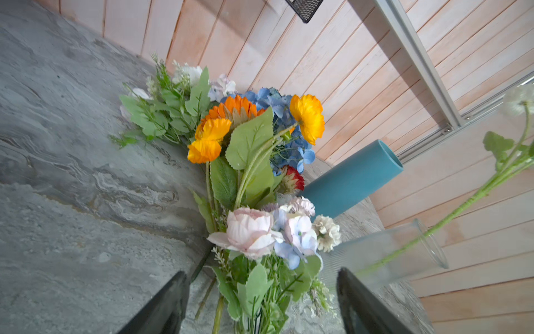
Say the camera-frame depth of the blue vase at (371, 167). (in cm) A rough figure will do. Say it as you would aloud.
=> Thirty-five centimetres
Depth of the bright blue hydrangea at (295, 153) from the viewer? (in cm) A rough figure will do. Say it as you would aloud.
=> Thirty-four centimetres
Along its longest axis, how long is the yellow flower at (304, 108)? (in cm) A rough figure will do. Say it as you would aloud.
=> Six centimetres
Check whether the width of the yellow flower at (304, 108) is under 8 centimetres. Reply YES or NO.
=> YES
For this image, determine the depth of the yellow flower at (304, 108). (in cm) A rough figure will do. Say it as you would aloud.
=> Twenty-six centimetres
